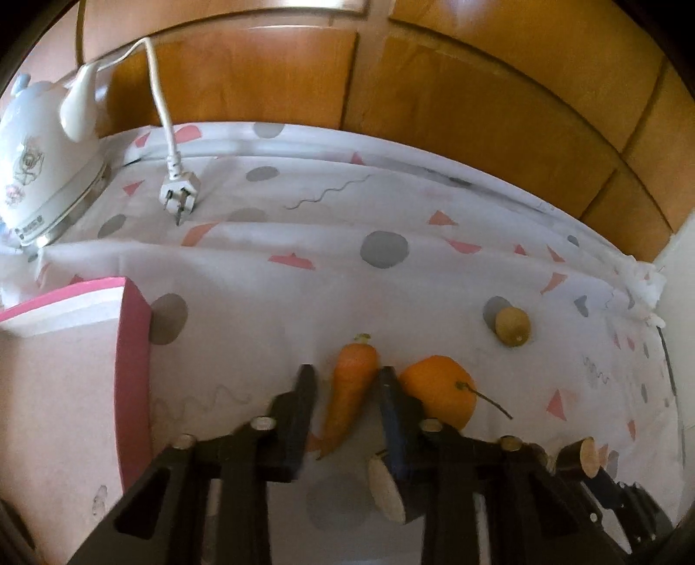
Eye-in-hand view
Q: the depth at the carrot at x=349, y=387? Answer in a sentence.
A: The estimated depth of the carrot at x=349, y=387 from the camera is 11.2 centimeters.
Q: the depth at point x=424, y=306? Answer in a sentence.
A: The estimated depth of point x=424, y=306 from the camera is 16.1 centimeters.
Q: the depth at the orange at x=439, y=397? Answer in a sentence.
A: The estimated depth of the orange at x=439, y=397 from the camera is 10.2 centimeters.
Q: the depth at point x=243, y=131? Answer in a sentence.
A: The estimated depth of point x=243, y=131 from the camera is 20.5 centimeters.
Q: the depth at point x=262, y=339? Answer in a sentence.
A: The estimated depth of point x=262, y=339 from the camera is 12.8 centimeters.
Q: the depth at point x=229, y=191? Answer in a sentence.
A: The estimated depth of point x=229, y=191 from the camera is 19.2 centimeters.
